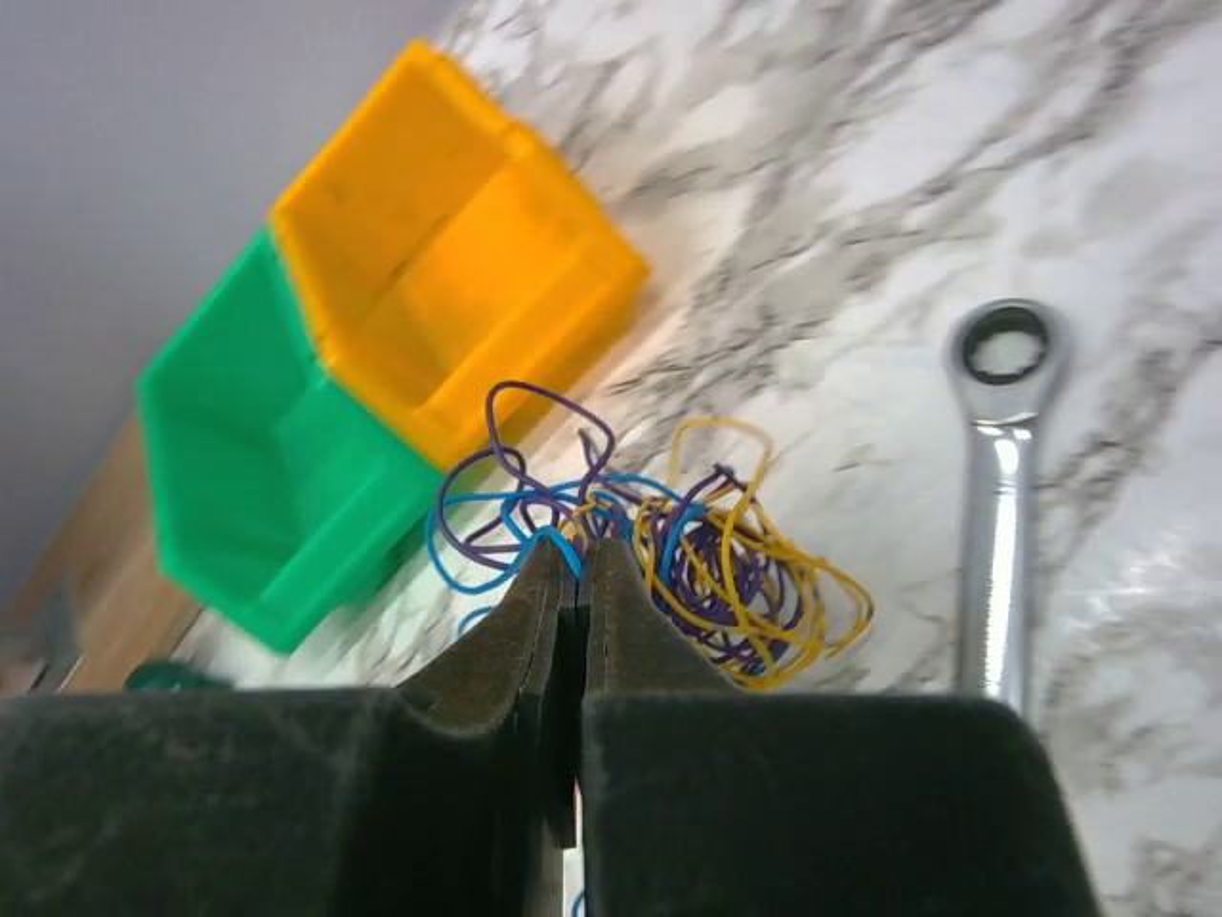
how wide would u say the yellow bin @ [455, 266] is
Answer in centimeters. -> 12.1 centimetres.
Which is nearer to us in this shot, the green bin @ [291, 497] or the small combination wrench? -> The small combination wrench.
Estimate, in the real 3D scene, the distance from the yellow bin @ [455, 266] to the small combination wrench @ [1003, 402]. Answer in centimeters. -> 29.0 centimetres.
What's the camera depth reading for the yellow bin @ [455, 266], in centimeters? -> 40.8 centimetres.
